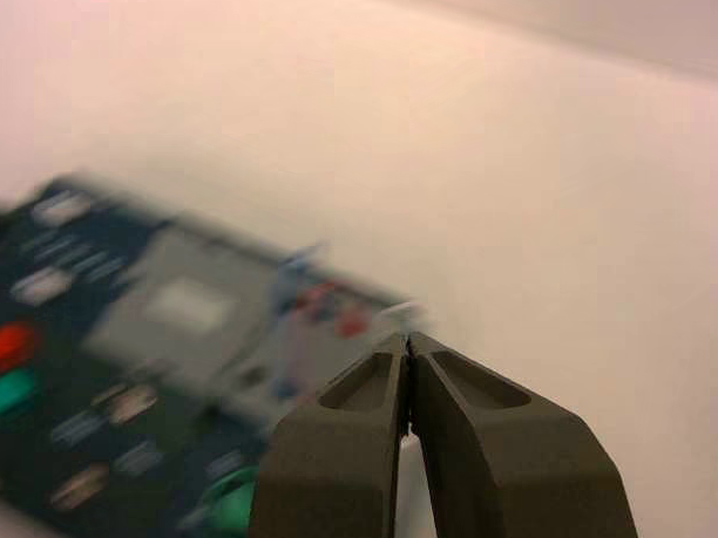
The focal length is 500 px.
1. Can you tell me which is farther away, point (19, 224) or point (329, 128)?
point (329, 128)
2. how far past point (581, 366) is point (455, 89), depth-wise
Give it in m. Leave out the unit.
0.123
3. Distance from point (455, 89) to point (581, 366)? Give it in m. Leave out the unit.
0.313
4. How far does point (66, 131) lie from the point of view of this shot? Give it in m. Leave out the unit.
0.519
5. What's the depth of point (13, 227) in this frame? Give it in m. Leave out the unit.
0.374
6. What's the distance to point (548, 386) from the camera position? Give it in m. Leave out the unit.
0.405
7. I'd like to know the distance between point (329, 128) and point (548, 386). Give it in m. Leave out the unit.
0.325
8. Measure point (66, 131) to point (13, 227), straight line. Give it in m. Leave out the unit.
0.189
